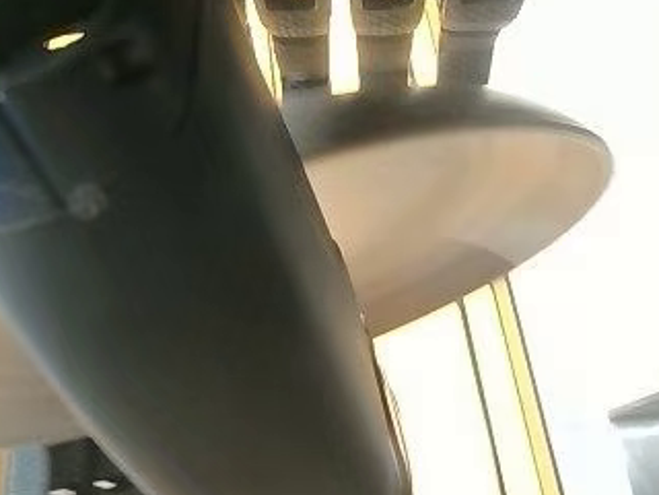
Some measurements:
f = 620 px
Tell me which of point [36, 192] and point [287, 446] is more distant from the lens.
point [287, 446]
Need depth of point [219, 285] from the camera. [cm]
6.1cm
Depth of point [206, 403] from the viewer (cm)?
6.7cm
Point [532, 126] closer than 20cm to the lens?
yes
How far does point [241, 361] lie from the point of view of this shot (cm)?
6.6cm
